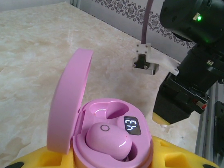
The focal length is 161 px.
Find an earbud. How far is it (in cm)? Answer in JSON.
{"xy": [106, 141], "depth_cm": 6.9}
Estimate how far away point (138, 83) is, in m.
0.461
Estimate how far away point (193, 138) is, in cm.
36.8
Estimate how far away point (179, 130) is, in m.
0.372
